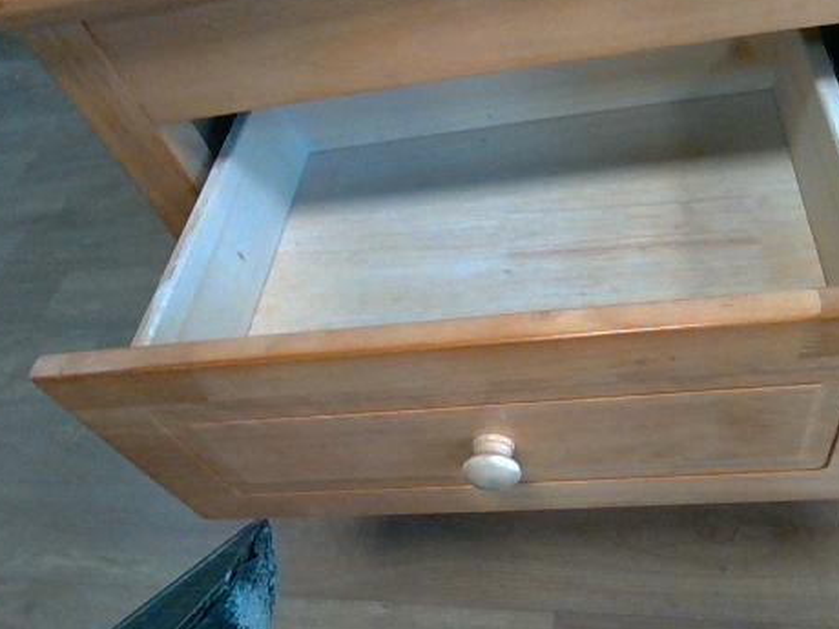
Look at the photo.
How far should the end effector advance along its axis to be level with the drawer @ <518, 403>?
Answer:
Around 166 mm forward.
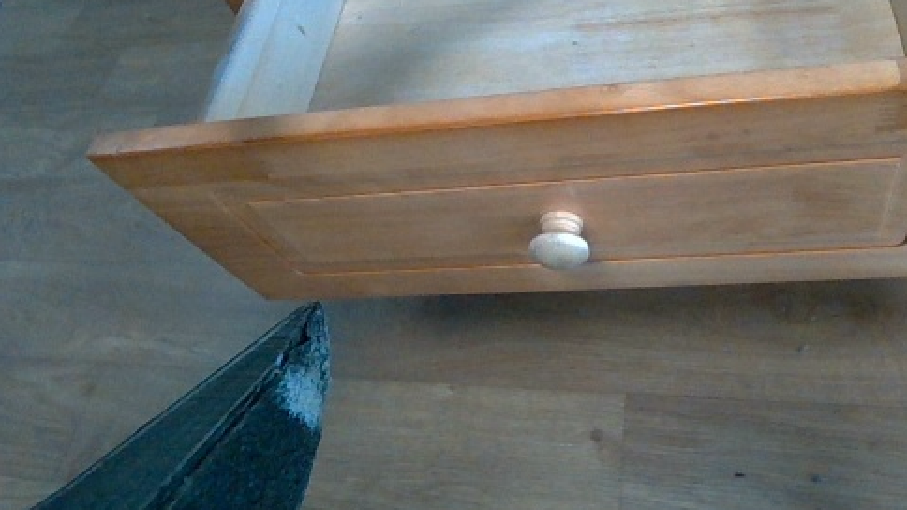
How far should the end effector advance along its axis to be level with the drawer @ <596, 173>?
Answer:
Around 167 mm forward.
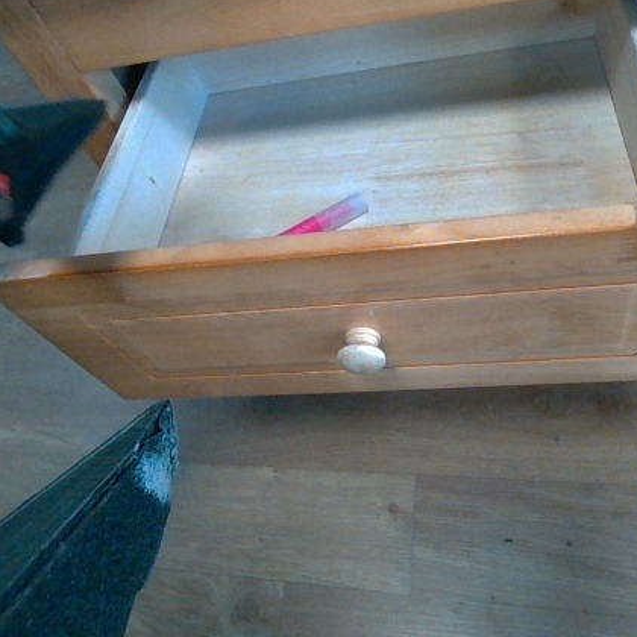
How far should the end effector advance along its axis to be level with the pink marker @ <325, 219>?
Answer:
Around 285 mm forward.
